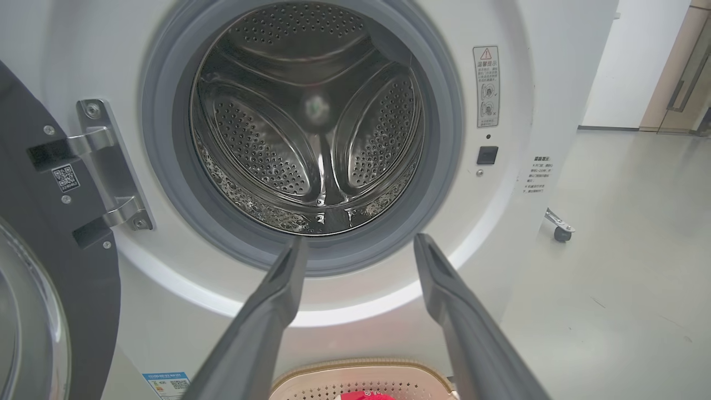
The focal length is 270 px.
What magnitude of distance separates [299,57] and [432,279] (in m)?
0.502

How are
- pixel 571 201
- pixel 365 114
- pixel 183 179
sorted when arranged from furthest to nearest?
pixel 571 201, pixel 365 114, pixel 183 179

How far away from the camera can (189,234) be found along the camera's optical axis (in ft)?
0.979

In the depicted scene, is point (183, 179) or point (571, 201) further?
point (571, 201)

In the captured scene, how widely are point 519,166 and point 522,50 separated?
11.6 centimetres

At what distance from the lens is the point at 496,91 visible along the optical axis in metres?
0.266

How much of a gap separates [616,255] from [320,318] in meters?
1.053

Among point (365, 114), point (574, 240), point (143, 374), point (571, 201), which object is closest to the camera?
point (143, 374)

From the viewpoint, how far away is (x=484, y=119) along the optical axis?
27.9cm

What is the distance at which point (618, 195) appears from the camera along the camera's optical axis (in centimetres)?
127.5

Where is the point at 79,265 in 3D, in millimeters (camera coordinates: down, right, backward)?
(57, -226, -211)

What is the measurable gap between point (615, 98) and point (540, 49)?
112.94 inches

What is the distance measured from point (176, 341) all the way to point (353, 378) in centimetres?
24.6

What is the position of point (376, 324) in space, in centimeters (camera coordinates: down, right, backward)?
(17.9, 3.0, -37.6)

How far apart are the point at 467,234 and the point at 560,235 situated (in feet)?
2.778

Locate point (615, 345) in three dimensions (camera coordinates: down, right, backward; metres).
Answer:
(0.338, 0.586, -0.580)

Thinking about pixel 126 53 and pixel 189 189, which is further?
pixel 189 189

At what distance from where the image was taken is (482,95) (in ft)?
0.876

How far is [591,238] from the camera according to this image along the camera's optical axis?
37.76 inches

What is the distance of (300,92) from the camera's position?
0.519m

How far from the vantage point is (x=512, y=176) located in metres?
0.300

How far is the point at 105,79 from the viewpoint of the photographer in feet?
0.724
